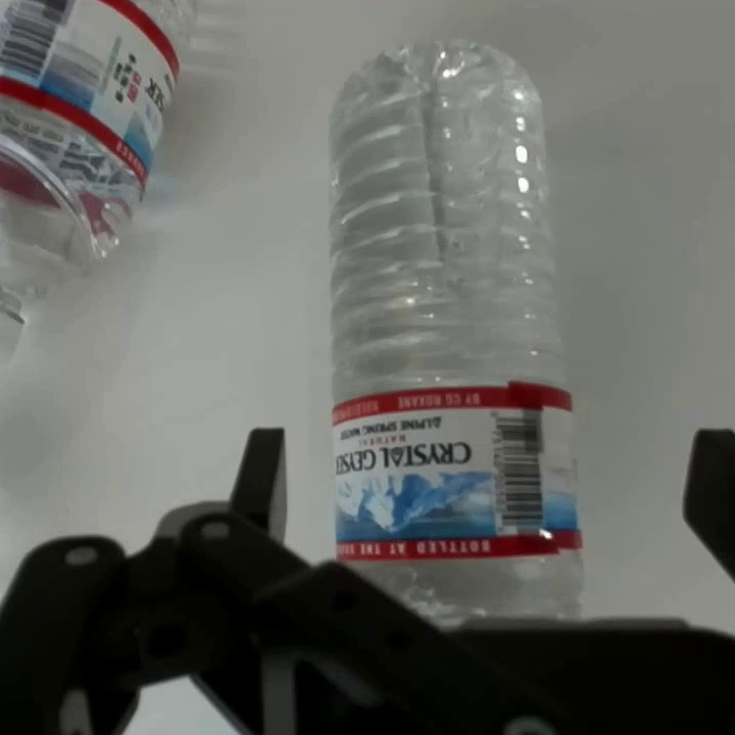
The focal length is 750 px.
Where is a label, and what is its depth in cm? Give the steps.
Pixel: (454, 476)
Opposite edges: (336, 479), (571, 466)
Span in the image = √((571 - 336)² + (479 - 466)²) = 235 px
Actual span ≈ 6.0 cm
Depth = focal length · actual span / span in the image = 750 · 6.0 / 235 = 19.1 cm
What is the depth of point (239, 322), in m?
0.242
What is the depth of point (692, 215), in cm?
26.6
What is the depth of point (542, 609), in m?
0.181
